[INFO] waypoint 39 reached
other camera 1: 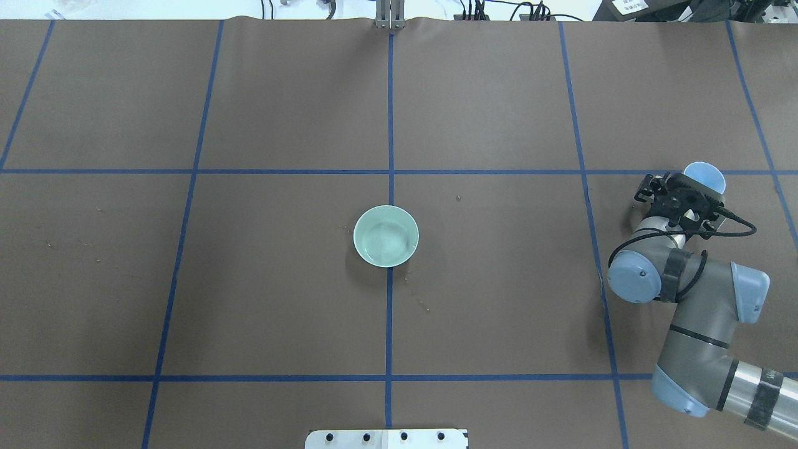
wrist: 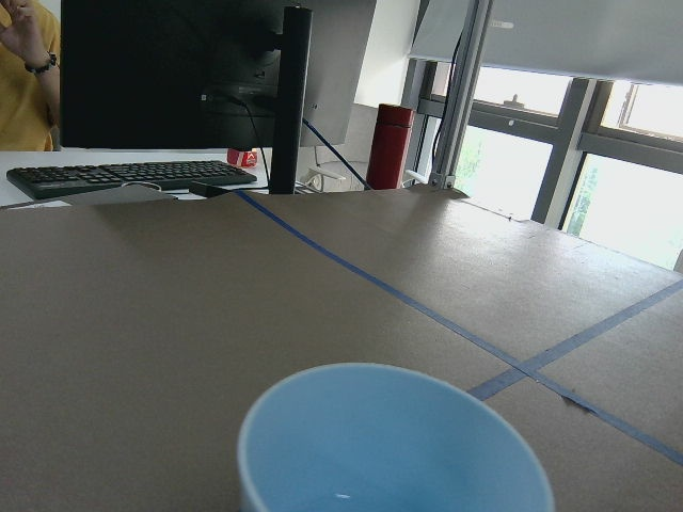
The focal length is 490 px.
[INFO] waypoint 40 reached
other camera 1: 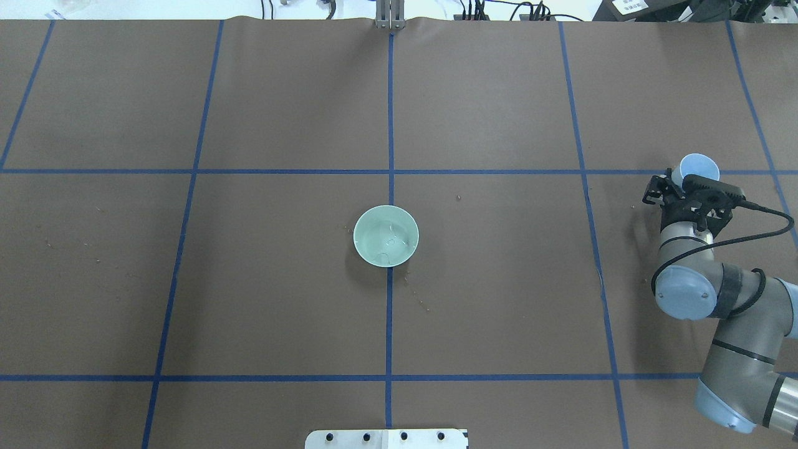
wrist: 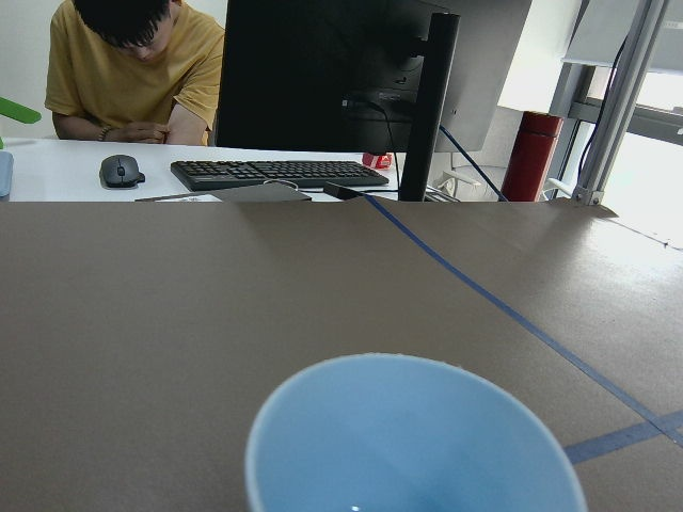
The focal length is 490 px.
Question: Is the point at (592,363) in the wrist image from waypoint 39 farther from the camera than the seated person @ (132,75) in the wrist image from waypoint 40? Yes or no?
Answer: No

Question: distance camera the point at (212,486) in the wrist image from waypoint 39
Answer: 208 millimeters

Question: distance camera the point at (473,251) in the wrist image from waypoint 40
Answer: 531 millimeters

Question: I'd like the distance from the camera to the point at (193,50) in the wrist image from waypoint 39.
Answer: 616 millimeters

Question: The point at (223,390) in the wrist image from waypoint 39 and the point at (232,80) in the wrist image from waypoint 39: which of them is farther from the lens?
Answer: The point at (232,80) in the wrist image from waypoint 39

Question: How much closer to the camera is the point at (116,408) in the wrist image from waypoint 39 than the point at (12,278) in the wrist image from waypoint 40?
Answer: 101 millimeters

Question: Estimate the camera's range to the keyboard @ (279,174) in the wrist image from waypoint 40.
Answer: 964 millimeters

